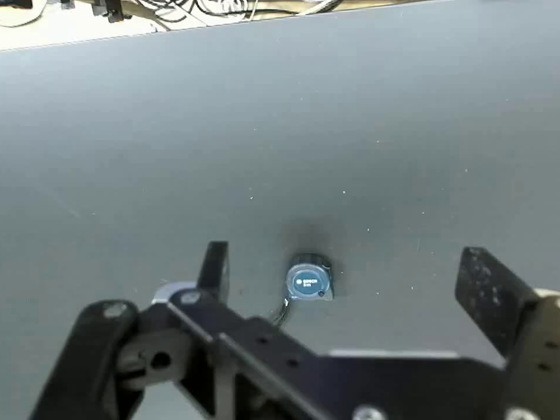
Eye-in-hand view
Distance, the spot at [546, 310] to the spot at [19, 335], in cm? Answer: Approx. 82.4 centimetres
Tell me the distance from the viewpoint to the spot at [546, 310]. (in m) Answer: Approx. 0.116 metres
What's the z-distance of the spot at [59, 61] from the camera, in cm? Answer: Approx. 54.7 centimetres
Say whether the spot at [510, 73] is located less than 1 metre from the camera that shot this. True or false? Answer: True
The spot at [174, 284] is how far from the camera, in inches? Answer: Approx. 24.9 inches
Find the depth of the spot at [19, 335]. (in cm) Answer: Approx. 72.5 centimetres
